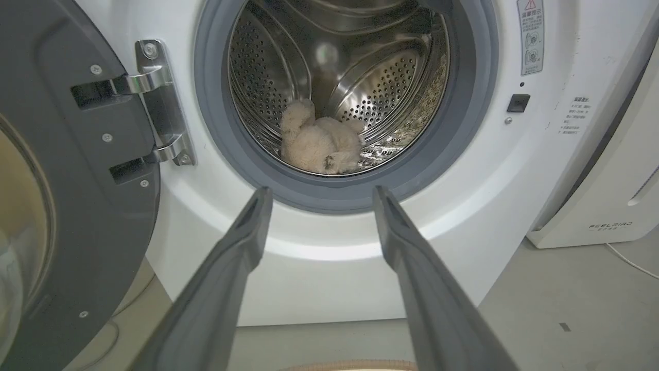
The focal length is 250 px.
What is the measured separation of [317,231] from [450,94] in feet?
0.912

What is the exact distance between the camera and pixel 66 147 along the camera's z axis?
0.202m

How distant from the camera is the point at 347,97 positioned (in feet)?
2.234

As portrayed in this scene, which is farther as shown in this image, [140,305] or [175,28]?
[140,305]

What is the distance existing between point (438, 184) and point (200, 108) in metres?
0.329

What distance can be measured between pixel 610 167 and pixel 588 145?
0.220 feet

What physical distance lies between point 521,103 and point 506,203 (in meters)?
0.146

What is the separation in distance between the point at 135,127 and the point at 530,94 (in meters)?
0.436

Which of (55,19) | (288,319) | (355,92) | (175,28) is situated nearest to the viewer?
(55,19)

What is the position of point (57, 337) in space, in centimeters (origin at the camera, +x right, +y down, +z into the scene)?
(-27.7, 16.2, 24.2)

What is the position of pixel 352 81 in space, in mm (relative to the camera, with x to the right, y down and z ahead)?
(67, -256, 661)

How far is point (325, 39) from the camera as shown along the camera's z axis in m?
0.597

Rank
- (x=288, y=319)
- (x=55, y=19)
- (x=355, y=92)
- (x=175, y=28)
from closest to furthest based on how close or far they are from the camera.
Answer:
(x=55, y=19)
(x=175, y=28)
(x=288, y=319)
(x=355, y=92)

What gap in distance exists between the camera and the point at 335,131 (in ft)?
1.855

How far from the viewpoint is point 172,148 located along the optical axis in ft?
0.925

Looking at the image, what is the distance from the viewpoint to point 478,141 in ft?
1.093

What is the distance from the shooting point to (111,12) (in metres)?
0.217

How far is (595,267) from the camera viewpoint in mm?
681

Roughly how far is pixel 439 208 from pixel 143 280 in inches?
28.03

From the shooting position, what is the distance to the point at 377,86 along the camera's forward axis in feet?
2.206

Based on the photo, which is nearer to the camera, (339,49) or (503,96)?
(503,96)

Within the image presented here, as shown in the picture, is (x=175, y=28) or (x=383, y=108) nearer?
(x=175, y=28)

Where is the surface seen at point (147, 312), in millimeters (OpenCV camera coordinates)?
(-413, 305, 569)
